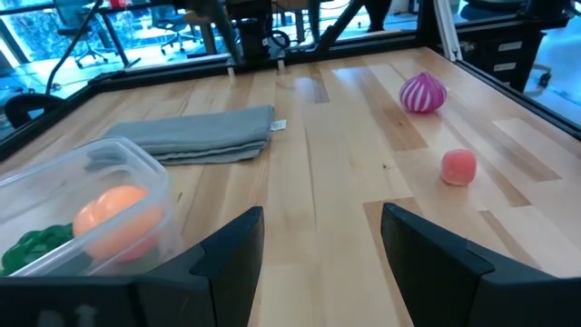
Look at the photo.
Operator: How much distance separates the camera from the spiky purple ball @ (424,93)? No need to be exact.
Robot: From the viewpoint of this photo, the spiky purple ball @ (424,93) is 363 mm away.
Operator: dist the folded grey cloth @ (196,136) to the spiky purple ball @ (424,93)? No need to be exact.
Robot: The folded grey cloth @ (196,136) and the spiky purple ball @ (424,93) sit about 296 mm from each other.
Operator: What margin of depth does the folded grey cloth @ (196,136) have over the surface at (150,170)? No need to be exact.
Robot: From the viewpoint, the folded grey cloth @ (196,136) is farther than the surface at (150,170) by approximately 188 mm.
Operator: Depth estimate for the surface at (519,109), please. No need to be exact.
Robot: The camera sees the surface at (519,109) at a depth of 367 mm.
